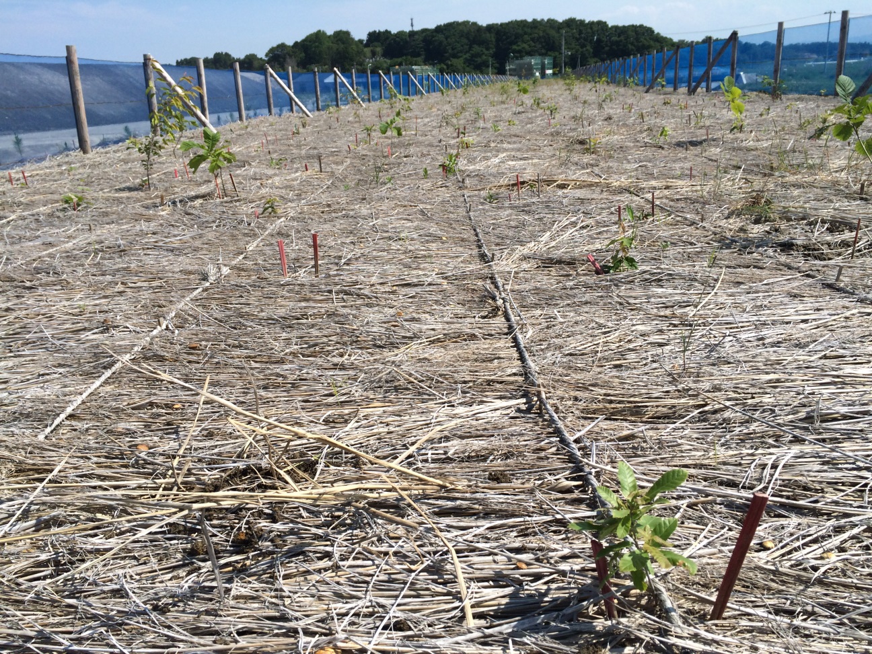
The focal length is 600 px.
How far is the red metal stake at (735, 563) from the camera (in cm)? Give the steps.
Endpoints: (762, 493), (714, 619)
Physical size ≈ 28.2 cm
Size in the image = √((762 - 714)² + (619 - 493)²) = 135 px
Distance from the camera = focal length × physical size / size in the image = 600 × 28.2 / 135 = 125.3 cm
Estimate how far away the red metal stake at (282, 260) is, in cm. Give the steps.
Endpoints: (280, 239), (286, 276)
Physical size ≈ 23.0 cm
Size in the image = √((286 - 280)² + (276 - 239)²) = 37 px
Distance from the camera = focal length × physical size / size in the image = 600 × 23.0 / 37 = 373.0 cm
